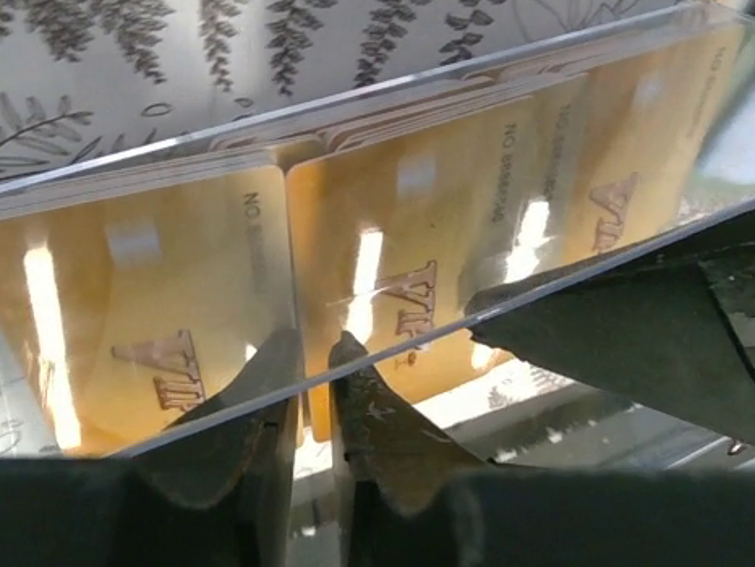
* **the card @ [136, 282] side relative to gripper (left/right):** left
